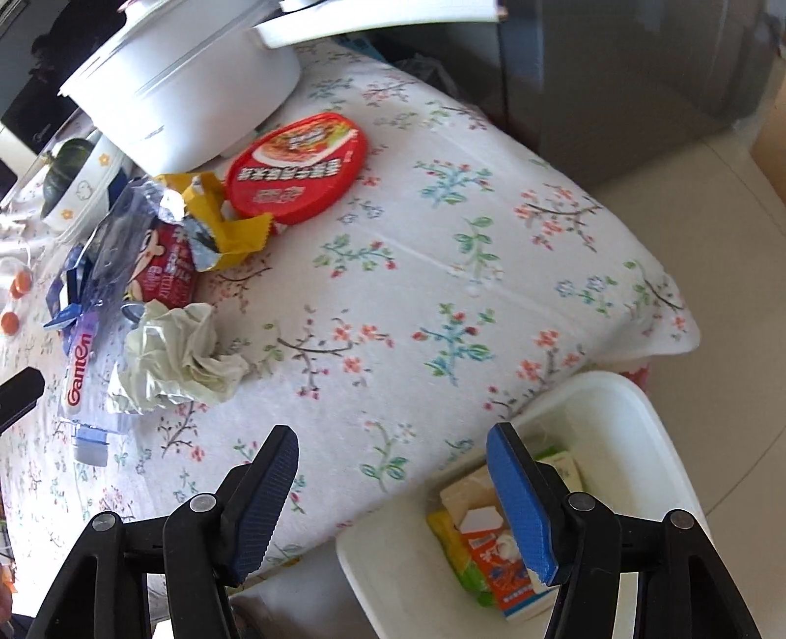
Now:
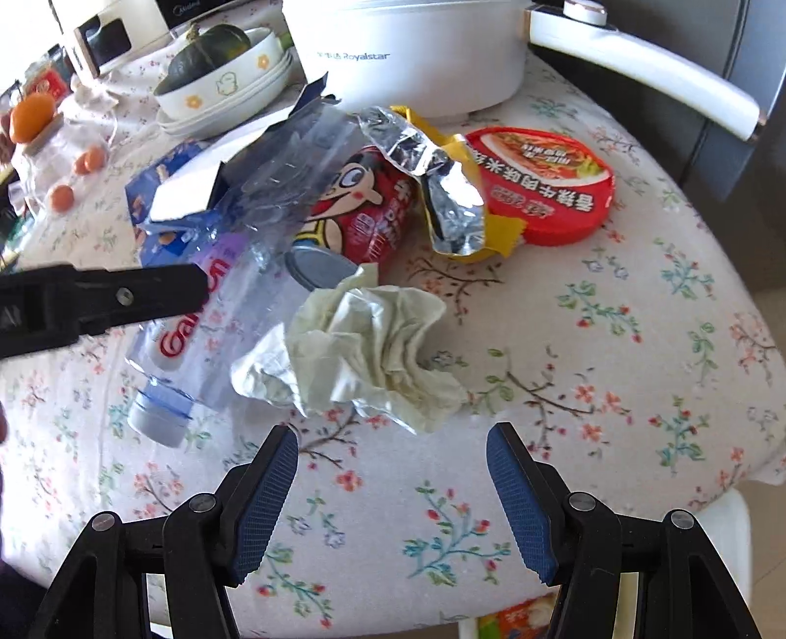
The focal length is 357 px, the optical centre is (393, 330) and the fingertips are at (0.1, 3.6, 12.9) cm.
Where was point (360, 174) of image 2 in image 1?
[149, 237]
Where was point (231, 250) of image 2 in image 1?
[91, 324]
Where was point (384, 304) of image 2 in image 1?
[165, 324]
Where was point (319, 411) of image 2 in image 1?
[149, 408]
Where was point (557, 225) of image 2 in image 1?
[306, 199]
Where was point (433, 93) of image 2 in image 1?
[212, 134]
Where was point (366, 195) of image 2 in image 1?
[152, 252]
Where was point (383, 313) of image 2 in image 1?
[164, 331]
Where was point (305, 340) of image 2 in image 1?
[130, 365]
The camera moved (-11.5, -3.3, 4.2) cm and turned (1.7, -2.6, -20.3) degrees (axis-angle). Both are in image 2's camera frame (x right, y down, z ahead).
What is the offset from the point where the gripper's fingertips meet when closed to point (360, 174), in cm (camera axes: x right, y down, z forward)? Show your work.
In image 1: (149, 237)
Lens distortion: too large to triangulate
Estimated depth ≈ 17.3 cm
Right of the camera ≈ -1.7 cm
Down from the camera ≈ -8.1 cm
From the fingertips = (right, down, depth) − fingertips = (-1.7, -8.1, 17.3) − (0.1, 3.6, 12.9) = (-1.8, -11.7, 4.4) cm
Between the fingers? no
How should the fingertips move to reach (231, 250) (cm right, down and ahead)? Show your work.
In image 1: (91, 324)
Lens distortion: too large to triangulate
Estimated depth ≈ 15.6 cm
Right of the camera ≈ -7.8 cm
Down from the camera ≈ -3.8 cm
From the fingertips = (right, down, depth) − fingertips = (-7.8, -3.8, 15.6) − (0.1, 3.6, 12.9) = (-7.9, -7.4, 2.7) cm
Between the fingers? no
